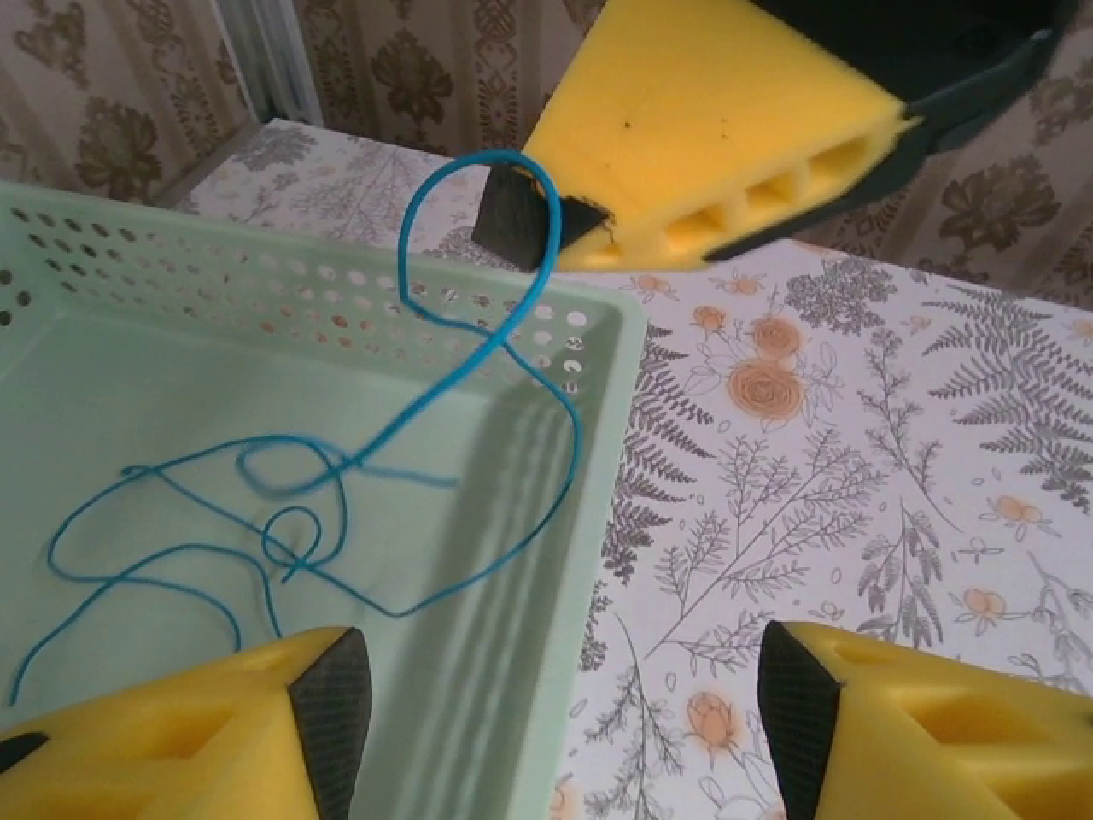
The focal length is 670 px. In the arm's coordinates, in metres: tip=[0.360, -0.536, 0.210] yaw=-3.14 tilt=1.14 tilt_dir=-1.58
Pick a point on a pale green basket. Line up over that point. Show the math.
Pale green basket: at (164, 333)
Where the gripper would land: (557, 792)
Gap right in the picture ≈ -0.215 m
Gap up in the picture ≈ 0.235 m
Picture right, in the arm's axes = (cos(yaw), sin(yaw)) = (cos(-3.14), sin(-3.14)) = (-1.000, -0.002)
Picture up, in the arm's axes = (-sin(yaw), cos(yaw)) = (0.002, -1.000)
Move = gap right × picture right + gap up × picture up = -0.215 × (-1.000, -0.002) + 0.235 × (0.002, -1.000) = (0.215, -0.235) m
Target = tip + move = (0.360, -0.536) + (0.215, -0.235) = (0.575, -0.771) m
Length of the move = √(0.215² + (-0.235)²) = 0.319 m
Lined up before the move (within 0.02 m)? 0.319 ≥ 0.02, so no
